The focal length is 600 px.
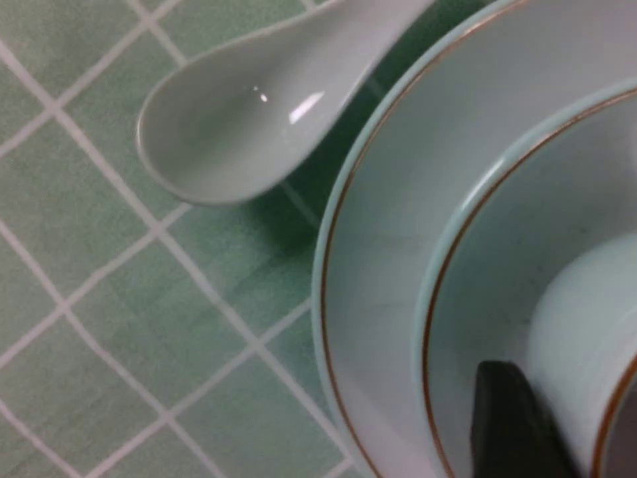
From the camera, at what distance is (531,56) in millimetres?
154

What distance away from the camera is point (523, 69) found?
0.510 feet

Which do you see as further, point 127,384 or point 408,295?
point 127,384

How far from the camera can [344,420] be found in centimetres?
16.9

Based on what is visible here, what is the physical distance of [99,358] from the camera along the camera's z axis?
199mm

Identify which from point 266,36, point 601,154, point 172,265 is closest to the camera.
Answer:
point 601,154

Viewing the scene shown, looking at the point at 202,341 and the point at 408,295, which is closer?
the point at 408,295

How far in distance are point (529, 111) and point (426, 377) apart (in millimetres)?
77

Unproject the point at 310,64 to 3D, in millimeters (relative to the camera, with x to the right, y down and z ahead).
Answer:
(-2, -48, 168)

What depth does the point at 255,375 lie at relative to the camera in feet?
0.629

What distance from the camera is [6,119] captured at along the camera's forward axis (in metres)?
0.195

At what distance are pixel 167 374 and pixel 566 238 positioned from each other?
5.05 inches

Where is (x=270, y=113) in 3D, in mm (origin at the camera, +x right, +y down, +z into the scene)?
(-13, -35, 171)

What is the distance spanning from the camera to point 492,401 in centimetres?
9.5

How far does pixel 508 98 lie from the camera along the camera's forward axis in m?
0.159

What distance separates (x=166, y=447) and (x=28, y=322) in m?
0.060

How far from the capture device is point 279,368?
0.624 feet

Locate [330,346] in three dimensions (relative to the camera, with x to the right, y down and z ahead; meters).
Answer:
(0.003, 0.030, 0.169)

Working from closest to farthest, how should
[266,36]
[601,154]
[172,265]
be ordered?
[601,154]
[266,36]
[172,265]

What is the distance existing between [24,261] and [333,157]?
104 mm

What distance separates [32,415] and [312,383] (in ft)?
0.307

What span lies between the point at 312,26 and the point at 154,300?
9.6cm
